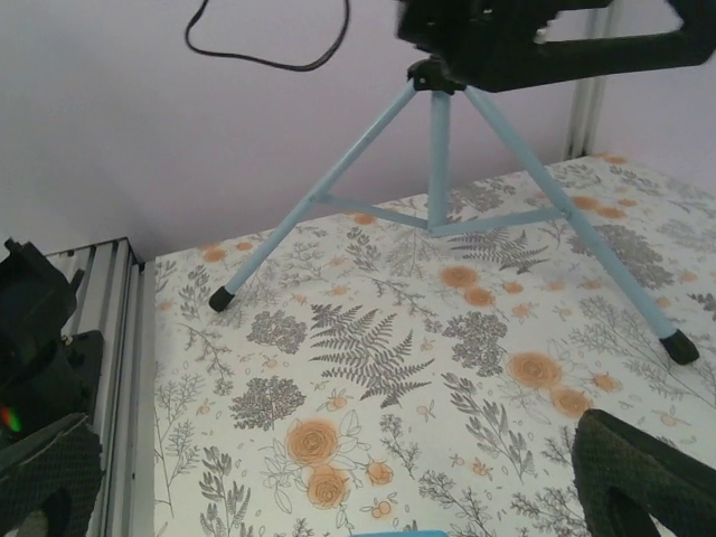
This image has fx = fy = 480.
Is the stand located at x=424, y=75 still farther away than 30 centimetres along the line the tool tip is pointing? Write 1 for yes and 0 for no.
1

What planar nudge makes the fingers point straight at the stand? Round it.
The offset is 8 centimetres to the right and 5 centimetres up.

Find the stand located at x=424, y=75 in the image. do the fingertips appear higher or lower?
The fingertips are lower in the image.

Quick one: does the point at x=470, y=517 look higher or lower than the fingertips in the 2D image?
In the 2D image, the point at x=470, y=517 appears lower than the fingertips.

